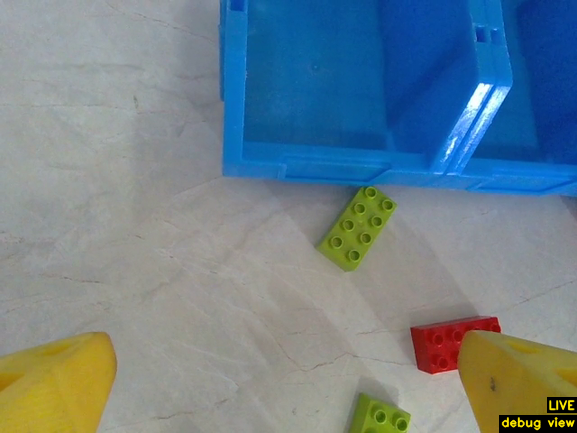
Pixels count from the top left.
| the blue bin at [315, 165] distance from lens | 23.3 centimetres. |
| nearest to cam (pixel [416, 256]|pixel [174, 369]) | Pixel [174, 369]. |
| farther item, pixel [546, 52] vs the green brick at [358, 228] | Pixel [546, 52]. |
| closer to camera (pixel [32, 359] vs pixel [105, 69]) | Pixel [32, 359]. |
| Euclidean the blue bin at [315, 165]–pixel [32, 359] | 18.7 centimetres. |
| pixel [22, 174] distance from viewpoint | 25.1 centimetres. |
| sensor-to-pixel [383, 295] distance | 27.6 centimetres. |
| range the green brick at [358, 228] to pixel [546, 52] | 26.9 centimetres. |
